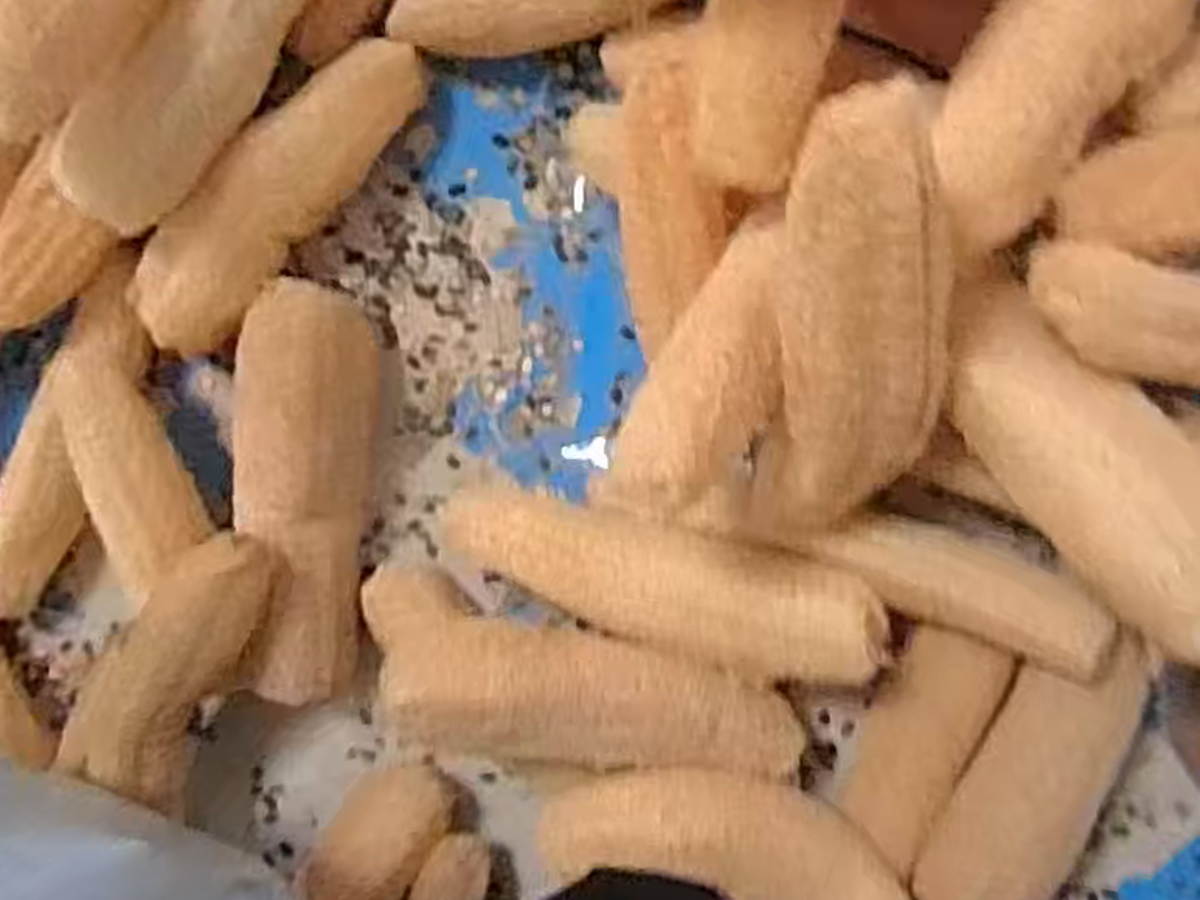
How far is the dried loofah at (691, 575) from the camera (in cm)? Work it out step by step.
Opposite edges: (440, 524), (890, 642)
Actual size ≈ 26.5 cm
Size in the image = √((890 - 440)² + (642 - 524)²) = 465 px
Focal length ≈ 1100 px
Distance from the camera = focal length · actual size / size in the image = 1100 · 26.5 / 465 = 62.7 cm
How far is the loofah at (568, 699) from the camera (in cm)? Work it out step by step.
Opposite edges: (381, 676), (804, 733)
Actual size ≈ 24.2 cm
Size in the image = √((804 - 381)² + (733 - 676)²) = 427 px
Distance from the camera = focal length · actual size / size in the image = 1100 · 24.2 / 427 = 62.3 cm
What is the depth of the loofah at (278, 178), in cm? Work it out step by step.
Opposite edges: (399, 44), (148, 334)
Actual size ≈ 23.5 cm
Size in the image = √((399 - 148)² + (334 - 44)²) = 384 px
Distance from the camera = focal length · actual size / size in the image = 1100 · 23.5 / 384 = 67.3 cm
